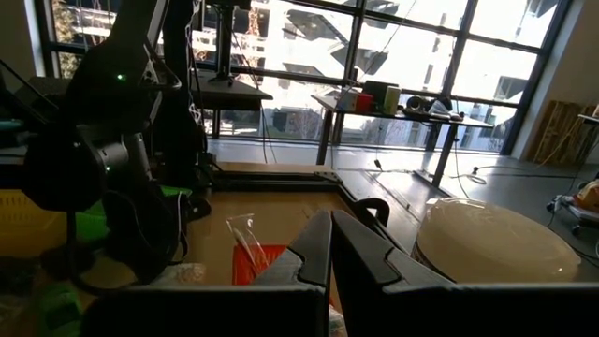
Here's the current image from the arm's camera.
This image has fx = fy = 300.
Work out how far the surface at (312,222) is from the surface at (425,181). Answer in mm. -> 3569 millimeters
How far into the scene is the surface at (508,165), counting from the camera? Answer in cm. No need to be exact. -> 441 centimeters
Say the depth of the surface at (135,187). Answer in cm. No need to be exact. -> 33 centimeters
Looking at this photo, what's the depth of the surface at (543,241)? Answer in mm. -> 213 millimeters
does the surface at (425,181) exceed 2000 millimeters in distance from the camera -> yep
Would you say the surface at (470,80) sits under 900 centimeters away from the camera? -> yep
